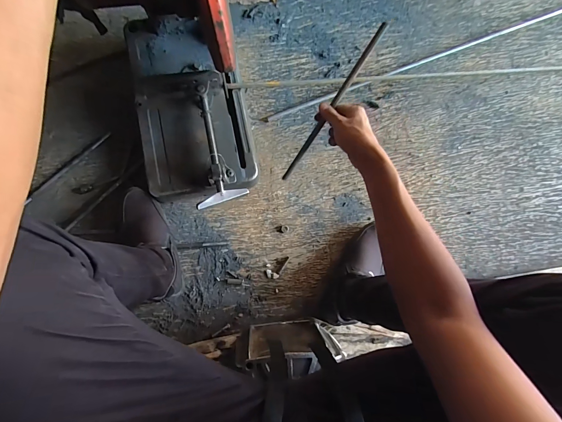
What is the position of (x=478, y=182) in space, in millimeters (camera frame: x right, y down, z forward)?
(547, -78, 783)

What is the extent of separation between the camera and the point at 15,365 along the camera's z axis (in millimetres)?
195

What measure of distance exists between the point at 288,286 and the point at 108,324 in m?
0.491

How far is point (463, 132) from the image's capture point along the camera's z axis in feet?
2.619

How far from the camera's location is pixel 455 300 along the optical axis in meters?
0.318

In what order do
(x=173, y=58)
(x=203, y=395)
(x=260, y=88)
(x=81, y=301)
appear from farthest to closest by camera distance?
(x=260, y=88), (x=173, y=58), (x=203, y=395), (x=81, y=301)

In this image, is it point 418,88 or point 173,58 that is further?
point 418,88

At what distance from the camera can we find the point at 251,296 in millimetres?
699

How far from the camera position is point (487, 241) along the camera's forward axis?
0.768m

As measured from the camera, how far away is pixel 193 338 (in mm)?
673

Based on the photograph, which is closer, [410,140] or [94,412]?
[94,412]

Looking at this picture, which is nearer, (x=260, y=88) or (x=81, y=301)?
(x=81, y=301)

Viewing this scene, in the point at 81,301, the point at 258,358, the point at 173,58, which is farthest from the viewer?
the point at 173,58

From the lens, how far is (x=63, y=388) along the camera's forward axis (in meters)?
0.226

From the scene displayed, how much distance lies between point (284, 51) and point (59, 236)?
0.729m

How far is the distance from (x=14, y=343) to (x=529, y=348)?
0.467 m

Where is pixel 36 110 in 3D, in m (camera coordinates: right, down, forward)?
(-0.173, -0.071, 0.200)

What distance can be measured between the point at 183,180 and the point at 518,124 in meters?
0.928

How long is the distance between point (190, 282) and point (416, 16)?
0.976 m

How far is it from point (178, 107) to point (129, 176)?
214 mm

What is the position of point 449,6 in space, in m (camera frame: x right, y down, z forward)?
(0.503, -0.612, 0.847)

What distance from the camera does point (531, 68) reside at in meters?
0.817

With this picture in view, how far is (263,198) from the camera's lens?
73.2 cm
